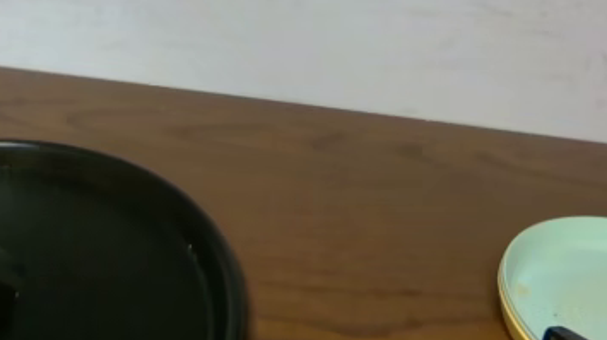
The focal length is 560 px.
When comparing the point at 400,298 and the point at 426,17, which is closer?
the point at 400,298

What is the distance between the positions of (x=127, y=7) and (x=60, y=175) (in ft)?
0.743

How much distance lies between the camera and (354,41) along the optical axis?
575 mm

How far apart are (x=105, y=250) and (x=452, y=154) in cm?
33.8

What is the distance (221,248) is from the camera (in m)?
0.354

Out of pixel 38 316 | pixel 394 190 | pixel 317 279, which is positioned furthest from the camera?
pixel 394 190

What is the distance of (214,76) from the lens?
597 mm

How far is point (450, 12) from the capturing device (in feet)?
1.834

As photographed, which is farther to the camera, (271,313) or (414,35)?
(414,35)

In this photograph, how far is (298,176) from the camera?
1.569 ft

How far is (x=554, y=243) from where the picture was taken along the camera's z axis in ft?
1.352

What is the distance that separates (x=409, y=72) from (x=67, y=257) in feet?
1.273

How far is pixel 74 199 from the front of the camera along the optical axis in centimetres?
40.6

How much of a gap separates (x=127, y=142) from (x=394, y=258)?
0.259 m

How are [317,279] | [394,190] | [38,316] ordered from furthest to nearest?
1. [394,190]
2. [317,279]
3. [38,316]

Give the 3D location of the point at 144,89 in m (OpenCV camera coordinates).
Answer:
(-0.176, -0.089, 0.600)

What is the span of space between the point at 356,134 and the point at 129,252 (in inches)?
10.94

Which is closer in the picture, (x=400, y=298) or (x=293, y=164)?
(x=400, y=298)

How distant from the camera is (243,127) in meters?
0.548

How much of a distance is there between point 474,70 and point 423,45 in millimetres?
60

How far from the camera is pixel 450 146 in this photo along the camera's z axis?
565mm

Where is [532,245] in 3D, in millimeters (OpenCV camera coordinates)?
(159, 53, 402)

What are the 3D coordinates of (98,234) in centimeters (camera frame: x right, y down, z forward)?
(-14.3, 4.5, 37.5)
